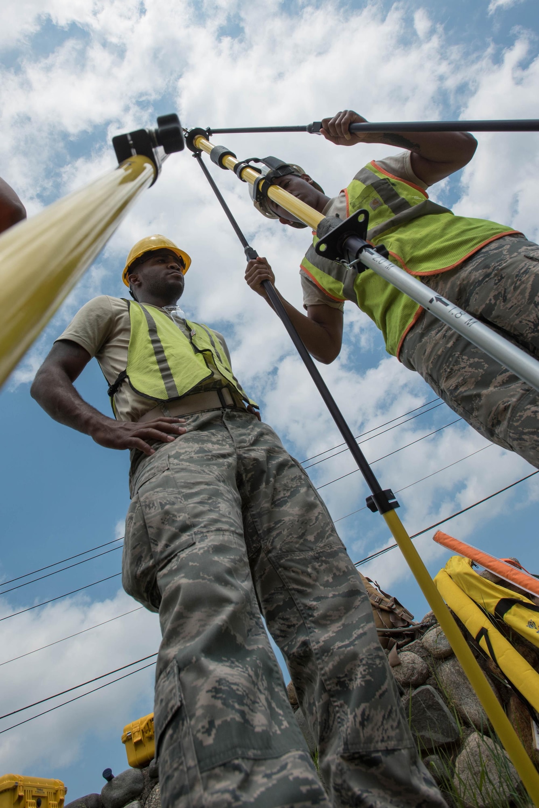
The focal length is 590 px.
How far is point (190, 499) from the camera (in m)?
1.435
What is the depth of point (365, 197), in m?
1.958
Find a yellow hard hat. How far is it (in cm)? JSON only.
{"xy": [150, 248], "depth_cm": 247.1}
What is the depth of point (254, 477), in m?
1.658
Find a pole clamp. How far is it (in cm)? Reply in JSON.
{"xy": [340, 237], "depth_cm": 144.2}
